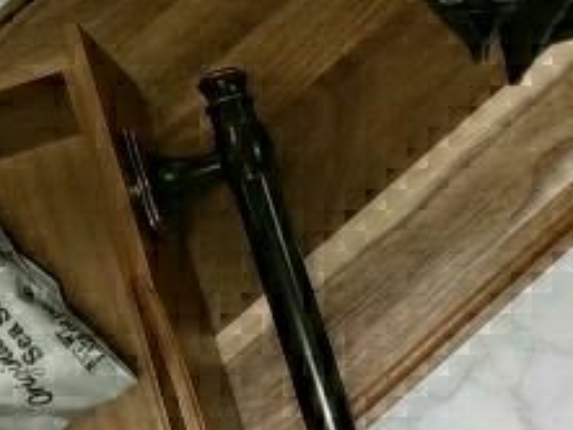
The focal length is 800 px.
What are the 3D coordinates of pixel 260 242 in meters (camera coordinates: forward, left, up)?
(0.371, 0.012, -0.013)

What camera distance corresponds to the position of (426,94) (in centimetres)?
43.4

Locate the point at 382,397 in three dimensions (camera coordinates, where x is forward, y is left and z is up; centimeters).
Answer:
(42.4, -5.1, -9.7)

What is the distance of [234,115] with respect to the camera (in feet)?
1.222

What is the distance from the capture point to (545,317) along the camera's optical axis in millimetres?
429

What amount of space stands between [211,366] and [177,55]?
0.571ft

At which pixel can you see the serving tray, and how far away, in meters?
(512, 185), 0.426 meters

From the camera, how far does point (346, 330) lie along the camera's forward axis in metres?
0.426

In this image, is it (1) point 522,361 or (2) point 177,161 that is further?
(1) point 522,361

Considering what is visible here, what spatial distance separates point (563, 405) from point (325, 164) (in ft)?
0.600

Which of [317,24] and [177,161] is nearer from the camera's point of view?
[177,161]

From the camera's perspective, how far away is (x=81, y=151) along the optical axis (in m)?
0.438

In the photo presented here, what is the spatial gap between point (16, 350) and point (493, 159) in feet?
0.845

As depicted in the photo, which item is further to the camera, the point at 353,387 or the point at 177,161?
the point at 353,387

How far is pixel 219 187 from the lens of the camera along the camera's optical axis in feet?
1.439

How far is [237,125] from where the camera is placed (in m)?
0.373

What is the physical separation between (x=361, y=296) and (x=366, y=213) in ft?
0.147

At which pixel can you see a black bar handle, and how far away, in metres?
(283, 273), 0.366 metres

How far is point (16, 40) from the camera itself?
465 millimetres
